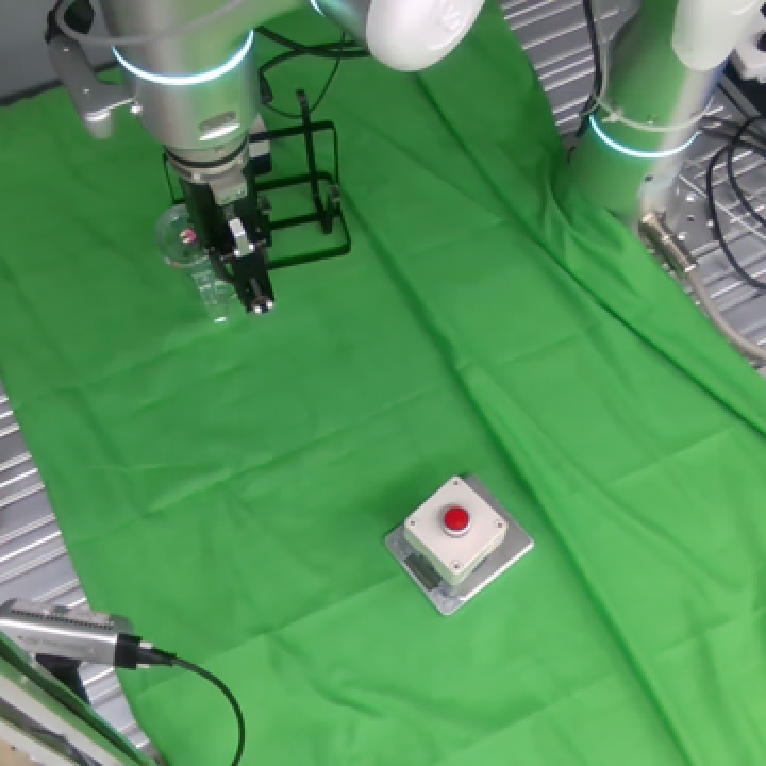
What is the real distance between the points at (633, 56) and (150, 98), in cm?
51.8
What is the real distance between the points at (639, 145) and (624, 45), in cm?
11.5
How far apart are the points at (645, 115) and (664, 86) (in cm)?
4.5
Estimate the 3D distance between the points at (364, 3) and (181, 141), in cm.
19.0
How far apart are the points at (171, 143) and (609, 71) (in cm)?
51.0
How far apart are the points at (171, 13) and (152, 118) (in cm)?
10.8
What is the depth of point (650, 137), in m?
1.049
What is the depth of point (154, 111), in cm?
70.9
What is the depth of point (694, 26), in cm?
90.0
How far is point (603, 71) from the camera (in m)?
1.040
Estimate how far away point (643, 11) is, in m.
0.942
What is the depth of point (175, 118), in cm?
70.8
